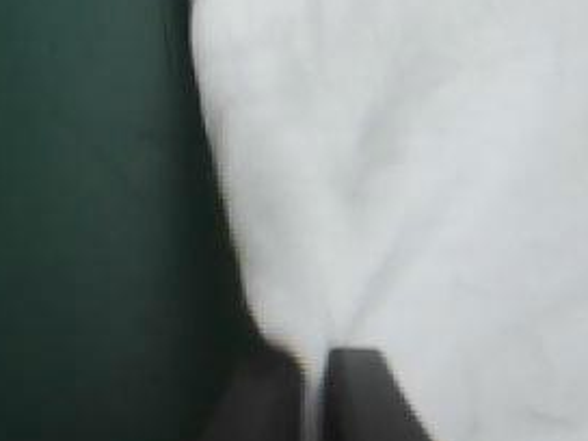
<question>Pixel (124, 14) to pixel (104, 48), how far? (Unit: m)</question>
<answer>Approximately 0.009m.</answer>
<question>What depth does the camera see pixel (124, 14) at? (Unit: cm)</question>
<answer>I'd say 22.8cm.</answer>
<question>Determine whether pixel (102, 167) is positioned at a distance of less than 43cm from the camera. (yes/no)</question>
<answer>Yes</answer>
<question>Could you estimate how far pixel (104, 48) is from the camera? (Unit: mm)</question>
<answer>The camera is 226mm from pixel (104, 48).</answer>
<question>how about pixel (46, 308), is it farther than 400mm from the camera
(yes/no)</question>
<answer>No</answer>
